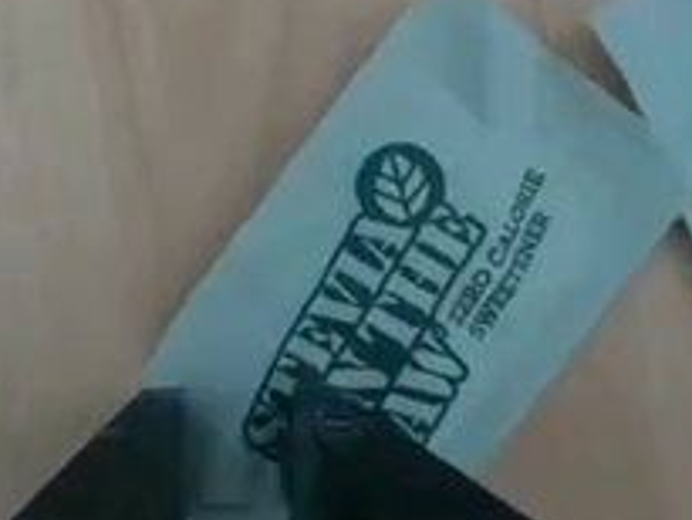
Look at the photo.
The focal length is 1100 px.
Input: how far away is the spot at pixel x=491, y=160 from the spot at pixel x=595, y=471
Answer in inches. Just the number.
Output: 1.0
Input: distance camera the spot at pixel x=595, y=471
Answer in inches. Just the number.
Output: 3.7
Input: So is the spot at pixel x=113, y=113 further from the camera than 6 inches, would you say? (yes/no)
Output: no
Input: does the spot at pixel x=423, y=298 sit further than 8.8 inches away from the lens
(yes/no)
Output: no
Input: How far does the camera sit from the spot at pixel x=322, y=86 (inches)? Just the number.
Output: 3.6
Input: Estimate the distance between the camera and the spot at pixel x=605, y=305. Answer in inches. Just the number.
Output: 3.7
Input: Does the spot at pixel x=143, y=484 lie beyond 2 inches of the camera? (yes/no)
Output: yes
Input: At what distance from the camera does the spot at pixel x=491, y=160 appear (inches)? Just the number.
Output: 3.6
